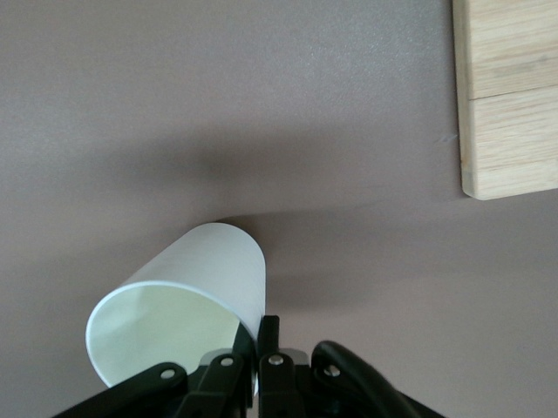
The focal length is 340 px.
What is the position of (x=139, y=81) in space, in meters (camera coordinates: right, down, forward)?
(-0.079, -0.072, 0.186)

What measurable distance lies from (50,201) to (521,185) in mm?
277

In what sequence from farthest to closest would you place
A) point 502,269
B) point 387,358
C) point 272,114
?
1. point 387,358
2. point 502,269
3. point 272,114

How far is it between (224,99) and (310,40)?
5.6 centimetres

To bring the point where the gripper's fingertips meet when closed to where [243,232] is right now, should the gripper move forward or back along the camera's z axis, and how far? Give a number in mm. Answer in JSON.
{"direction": "forward", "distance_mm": 41}

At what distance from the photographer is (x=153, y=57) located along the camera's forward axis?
0.18 meters

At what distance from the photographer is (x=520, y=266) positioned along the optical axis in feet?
0.69

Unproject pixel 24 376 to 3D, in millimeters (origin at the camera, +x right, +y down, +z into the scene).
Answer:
(-190, 123, 248)

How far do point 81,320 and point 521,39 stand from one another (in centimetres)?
31.0

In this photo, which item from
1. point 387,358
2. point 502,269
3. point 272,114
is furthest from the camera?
point 387,358

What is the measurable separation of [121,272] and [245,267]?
0.342 ft

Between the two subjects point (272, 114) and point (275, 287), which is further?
point (275, 287)

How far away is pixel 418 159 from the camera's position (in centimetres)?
19.4

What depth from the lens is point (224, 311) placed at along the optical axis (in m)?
0.20

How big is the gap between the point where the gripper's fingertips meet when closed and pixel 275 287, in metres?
0.06

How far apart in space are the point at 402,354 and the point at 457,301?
5.3 cm

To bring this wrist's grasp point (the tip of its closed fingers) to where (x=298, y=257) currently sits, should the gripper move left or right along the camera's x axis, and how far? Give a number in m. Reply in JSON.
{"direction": "right", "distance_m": 0.022}

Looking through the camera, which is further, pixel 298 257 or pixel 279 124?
pixel 298 257

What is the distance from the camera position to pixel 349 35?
0.577 ft

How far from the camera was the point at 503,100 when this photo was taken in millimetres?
170

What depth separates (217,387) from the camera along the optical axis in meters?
0.10

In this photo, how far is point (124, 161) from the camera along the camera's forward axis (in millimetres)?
200

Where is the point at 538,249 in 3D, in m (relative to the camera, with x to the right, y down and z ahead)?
(0.160, 0.024, 0.207)

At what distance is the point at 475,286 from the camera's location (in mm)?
216

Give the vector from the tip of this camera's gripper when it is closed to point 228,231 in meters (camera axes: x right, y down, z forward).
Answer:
(-0.019, -0.048, 0.032)

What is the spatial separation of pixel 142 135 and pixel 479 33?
18.5 cm
